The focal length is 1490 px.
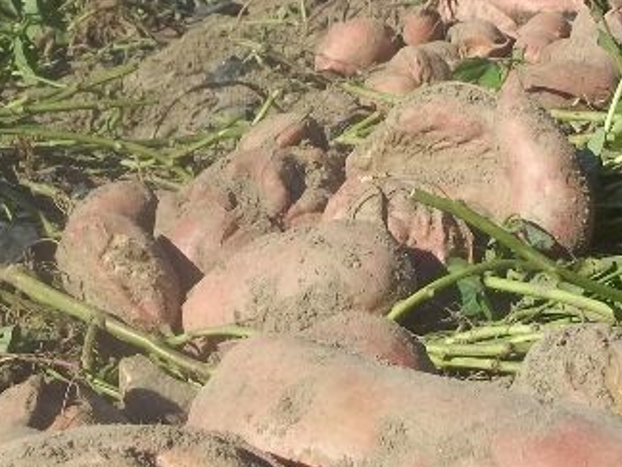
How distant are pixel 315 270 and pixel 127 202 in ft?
1.94

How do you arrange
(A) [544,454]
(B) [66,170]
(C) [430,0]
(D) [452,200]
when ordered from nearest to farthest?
1. (A) [544,454]
2. (D) [452,200]
3. (B) [66,170]
4. (C) [430,0]

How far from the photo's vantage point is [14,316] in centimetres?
277

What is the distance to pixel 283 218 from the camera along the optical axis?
9.43 feet

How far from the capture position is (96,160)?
364cm

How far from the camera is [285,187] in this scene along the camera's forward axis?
290cm

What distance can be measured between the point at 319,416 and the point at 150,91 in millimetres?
2329

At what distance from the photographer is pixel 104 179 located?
347cm

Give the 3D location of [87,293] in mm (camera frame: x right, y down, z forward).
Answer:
(-406, 108, 2672)

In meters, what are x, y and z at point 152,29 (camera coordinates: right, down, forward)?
(-0.55, -0.71, 5.17)

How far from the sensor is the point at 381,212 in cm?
264

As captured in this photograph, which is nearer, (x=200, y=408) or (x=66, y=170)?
(x=200, y=408)

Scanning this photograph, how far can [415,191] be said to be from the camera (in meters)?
2.58

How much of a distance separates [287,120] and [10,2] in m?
1.89

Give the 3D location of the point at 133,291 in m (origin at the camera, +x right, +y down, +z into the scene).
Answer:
(-0.32, 0.10, 2.63)

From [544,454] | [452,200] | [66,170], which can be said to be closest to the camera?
[544,454]

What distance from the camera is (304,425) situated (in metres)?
1.91

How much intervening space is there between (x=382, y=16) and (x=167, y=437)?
122 inches

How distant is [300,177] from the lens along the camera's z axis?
2.96m

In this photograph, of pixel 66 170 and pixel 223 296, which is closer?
pixel 223 296

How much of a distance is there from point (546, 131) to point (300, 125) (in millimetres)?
626

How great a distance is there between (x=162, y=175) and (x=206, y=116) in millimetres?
429
